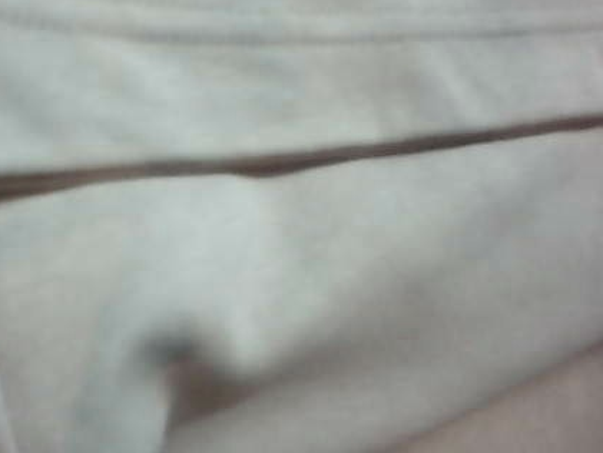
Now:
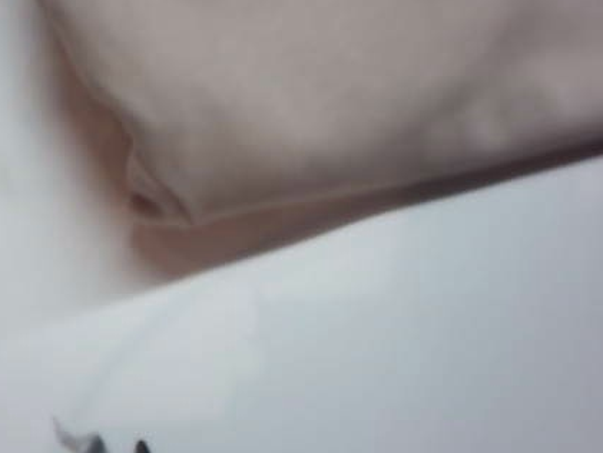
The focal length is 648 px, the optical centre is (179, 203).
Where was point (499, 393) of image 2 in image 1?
out of view
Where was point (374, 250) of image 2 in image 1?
out of view
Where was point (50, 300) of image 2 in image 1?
out of view
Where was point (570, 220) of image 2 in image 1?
out of view
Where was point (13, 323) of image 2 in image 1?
out of view
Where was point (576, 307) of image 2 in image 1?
out of view
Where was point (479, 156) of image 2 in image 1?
out of view
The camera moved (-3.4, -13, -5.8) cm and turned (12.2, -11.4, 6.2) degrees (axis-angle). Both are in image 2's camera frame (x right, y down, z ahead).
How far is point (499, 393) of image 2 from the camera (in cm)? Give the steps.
In image 1: out of view, so can't triangulate
Estimated depth ~ 20.5 cm
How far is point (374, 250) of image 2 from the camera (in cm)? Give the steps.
In image 1: out of view, so can't triangulate
Estimated depth ~ 21.0 cm
